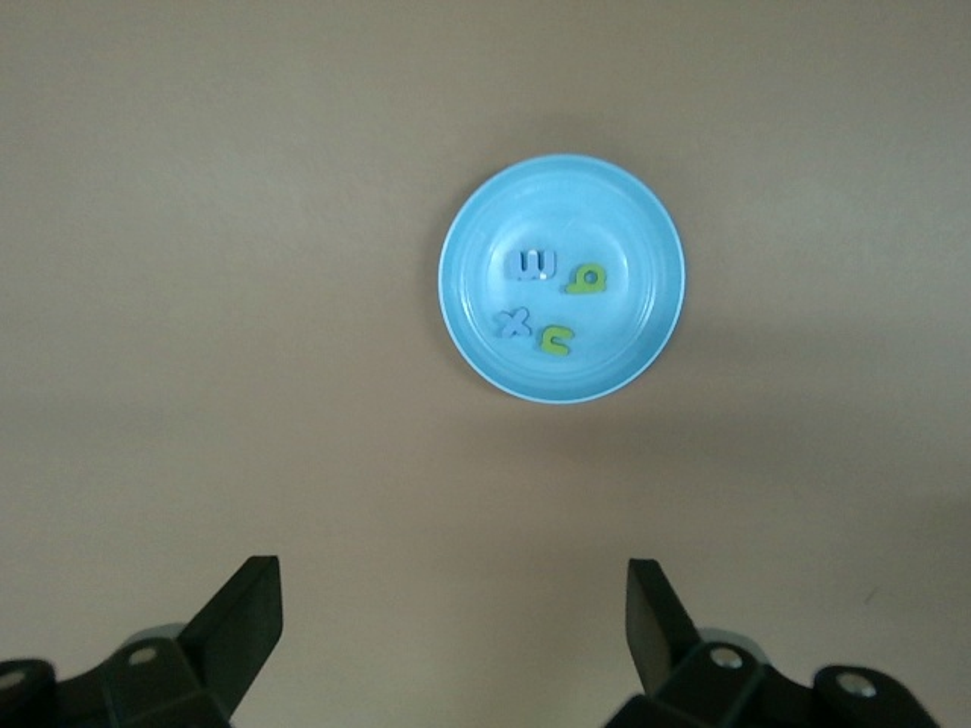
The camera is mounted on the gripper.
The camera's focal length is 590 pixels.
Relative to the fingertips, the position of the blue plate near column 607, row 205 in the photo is higher.
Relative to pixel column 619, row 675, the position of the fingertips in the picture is higher.
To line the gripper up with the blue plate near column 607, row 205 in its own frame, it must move 17 cm up.
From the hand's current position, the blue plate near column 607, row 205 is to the right.
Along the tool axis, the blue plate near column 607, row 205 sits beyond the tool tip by 34 cm.
